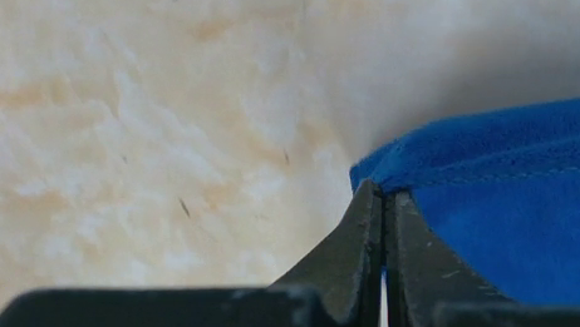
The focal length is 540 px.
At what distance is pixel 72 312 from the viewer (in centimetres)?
3.7

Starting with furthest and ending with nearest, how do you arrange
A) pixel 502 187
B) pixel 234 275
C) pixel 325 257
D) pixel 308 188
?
1. pixel 234 275
2. pixel 308 188
3. pixel 502 187
4. pixel 325 257

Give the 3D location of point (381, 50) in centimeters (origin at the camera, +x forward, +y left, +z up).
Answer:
(20.1, -3.5, 4.3)

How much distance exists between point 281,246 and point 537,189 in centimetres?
11.3

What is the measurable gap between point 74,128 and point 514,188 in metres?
0.19

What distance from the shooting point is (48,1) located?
0.24 metres

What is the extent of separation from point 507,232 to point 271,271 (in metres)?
0.11

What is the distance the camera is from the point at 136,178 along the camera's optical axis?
0.843ft

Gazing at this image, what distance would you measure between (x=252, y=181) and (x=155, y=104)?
0.05m

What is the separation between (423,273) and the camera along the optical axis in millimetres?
84

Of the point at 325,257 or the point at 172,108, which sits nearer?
the point at 325,257

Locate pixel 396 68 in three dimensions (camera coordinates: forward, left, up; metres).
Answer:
(0.201, -0.040, 0.036)

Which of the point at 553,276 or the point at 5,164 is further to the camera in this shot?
the point at 5,164

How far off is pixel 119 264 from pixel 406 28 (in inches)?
6.96

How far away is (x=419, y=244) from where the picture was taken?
3.86 inches

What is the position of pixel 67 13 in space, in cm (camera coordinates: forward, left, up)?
(23.9, 9.1, 6.3)

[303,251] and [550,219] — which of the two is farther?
[303,251]

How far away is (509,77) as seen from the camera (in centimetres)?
18.8

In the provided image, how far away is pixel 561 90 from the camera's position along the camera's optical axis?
7.24 inches

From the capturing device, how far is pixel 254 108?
0.23 metres

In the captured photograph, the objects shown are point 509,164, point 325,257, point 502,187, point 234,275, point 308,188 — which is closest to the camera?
point 325,257

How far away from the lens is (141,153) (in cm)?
25.1

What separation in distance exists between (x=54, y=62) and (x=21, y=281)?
0.12m
